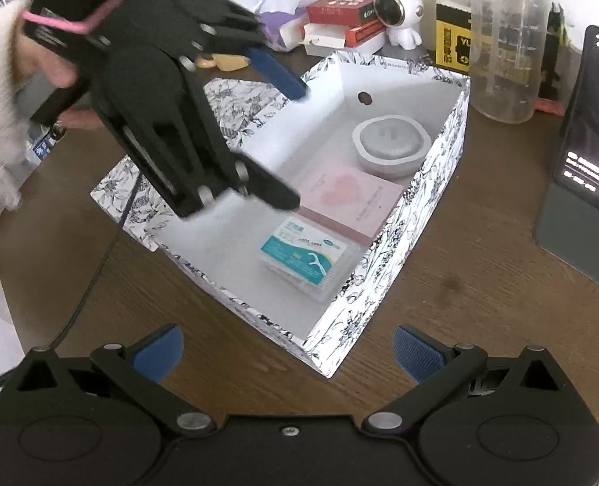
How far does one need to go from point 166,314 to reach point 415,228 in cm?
23.6

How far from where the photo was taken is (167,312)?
29.2cm

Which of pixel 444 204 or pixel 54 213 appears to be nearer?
pixel 444 204

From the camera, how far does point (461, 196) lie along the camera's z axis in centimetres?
29.1

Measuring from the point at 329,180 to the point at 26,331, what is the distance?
0.444 meters

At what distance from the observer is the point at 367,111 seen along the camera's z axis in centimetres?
34.6

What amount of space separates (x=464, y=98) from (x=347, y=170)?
0.136 m

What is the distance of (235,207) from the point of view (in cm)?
29.8

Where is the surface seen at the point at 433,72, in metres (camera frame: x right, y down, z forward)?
(0.126, -0.159, 0.259)

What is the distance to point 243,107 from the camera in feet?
1.275

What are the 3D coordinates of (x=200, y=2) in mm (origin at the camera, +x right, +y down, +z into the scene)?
(-50, -125, 131)

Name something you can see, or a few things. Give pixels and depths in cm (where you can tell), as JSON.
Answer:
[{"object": "round white dish", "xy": [391, 144], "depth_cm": 31.2}, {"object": "floss pick pack", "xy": [309, 257], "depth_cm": 27.0}, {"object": "floral box", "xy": [420, 208]}, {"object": "pink card", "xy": [349, 198], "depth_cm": 30.2}]

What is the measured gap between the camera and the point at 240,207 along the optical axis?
0.992 ft

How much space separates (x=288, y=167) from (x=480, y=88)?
26.2 centimetres

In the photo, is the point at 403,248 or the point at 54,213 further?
the point at 54,213

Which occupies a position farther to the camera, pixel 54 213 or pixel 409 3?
pixel 54 213

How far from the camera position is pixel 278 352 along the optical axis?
0.250m

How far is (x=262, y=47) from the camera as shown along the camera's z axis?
175 millimetres
